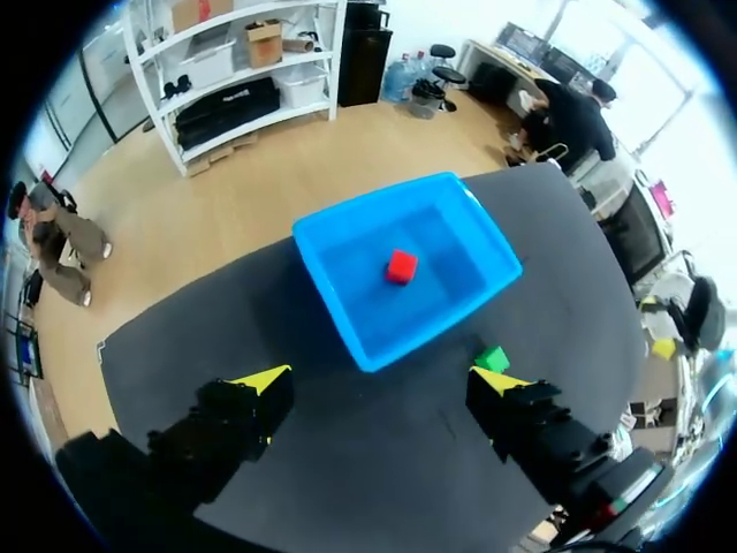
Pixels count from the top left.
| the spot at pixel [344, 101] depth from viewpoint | 144.7 centimeters. |
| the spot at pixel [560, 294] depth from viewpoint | 35.4 centimeters. |
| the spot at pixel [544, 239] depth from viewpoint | 39.1 centimeters. |
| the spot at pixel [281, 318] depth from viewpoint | 27.2 centimeters. |
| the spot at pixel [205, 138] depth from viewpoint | 99.3 centimeters. |
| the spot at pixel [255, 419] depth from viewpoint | 6.7 centimeters. |
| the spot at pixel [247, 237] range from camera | 103.9 centimeters. |
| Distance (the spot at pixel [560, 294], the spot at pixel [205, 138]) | 176.9 centimeters. |
